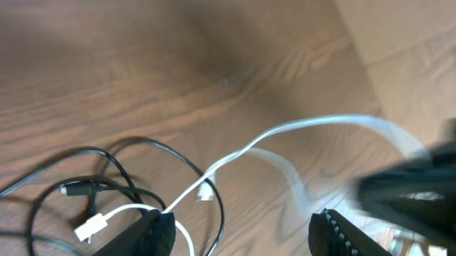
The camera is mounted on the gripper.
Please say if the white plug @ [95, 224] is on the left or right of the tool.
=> left
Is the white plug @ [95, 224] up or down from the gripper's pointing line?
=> down
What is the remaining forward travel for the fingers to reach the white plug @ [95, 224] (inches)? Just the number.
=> 5.4
